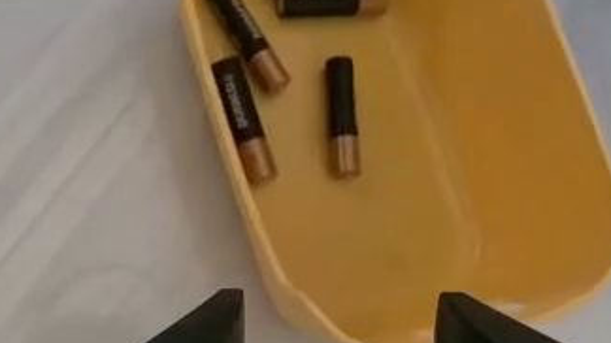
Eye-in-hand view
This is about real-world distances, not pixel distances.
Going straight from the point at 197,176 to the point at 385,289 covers 7.5cm.
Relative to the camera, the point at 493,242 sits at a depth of 22.2cm.
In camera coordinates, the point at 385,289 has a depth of 21.0cm.
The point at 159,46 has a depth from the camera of 21.1cm.
